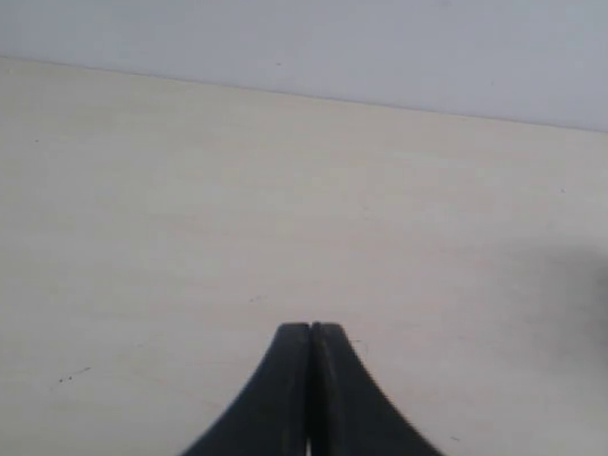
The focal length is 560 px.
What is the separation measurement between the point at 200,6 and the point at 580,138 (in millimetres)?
446

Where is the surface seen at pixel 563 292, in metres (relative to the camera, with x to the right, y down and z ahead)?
(0.191, 0.047, 0.413)

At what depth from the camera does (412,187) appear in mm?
509

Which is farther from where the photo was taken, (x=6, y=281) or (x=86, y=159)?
(x=86, y=159)

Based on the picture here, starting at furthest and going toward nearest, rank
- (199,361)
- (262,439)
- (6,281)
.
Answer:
(6,281) → (199,361) → (262,439)

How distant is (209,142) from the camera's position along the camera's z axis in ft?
1.753

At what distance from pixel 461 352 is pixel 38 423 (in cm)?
24.3

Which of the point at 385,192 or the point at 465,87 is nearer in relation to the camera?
the point at 385,192

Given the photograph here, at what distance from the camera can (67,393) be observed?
30.1 cm

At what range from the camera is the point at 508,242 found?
17.99 inches

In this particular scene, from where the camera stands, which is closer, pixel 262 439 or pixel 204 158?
pixel 262 439

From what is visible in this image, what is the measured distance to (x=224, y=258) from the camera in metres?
0.401

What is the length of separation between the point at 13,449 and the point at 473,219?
368 millimetres

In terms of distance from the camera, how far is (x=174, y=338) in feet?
1.108

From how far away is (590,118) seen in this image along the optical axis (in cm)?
64.8

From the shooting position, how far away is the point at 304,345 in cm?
10.3

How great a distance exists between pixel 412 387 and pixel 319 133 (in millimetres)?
317

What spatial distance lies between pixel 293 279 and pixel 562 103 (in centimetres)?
43.0

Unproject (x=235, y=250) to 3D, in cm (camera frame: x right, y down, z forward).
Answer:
(-5.0, 1.6, 40.9)

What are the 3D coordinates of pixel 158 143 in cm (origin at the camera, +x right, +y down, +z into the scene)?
(-13.6, -7.9, 52.2)

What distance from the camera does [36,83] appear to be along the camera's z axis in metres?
0.595

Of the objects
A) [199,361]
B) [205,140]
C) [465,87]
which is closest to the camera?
[199,361]

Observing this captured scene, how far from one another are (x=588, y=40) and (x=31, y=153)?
560 mm
